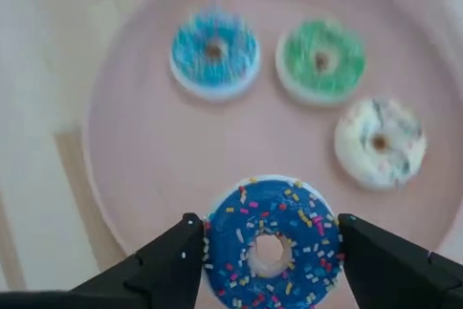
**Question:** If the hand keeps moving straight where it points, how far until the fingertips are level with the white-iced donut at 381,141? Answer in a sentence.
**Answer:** The gripper's remaining advance to be level with the white-iced donut at 381,141 is 0.060 meters.

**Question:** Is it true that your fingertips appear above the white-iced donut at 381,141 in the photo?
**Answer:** No.

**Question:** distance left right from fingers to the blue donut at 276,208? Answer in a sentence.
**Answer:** Measured left/right from the fingertips, the blue donut at 276,208 sits 0.001 meters to the right.

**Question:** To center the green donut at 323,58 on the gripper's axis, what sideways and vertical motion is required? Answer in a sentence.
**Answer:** To aim the arm at the green donut at 323,58, jog it 0.034 meters to the right and 0.055 meters up.

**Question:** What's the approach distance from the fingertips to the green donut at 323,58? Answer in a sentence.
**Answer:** To be level with the green donut at 323,58, the gripper must still advance 0.084 meters.

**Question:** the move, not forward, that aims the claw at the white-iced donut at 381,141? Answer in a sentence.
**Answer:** The end effector points straight at the white-iced donut at 381,141 after shifting 0.062 meters to the right and 0.015 meters up.

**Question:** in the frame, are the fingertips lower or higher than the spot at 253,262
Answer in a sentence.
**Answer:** In the frame, the fingertips appear higher than the spot at 253,262.

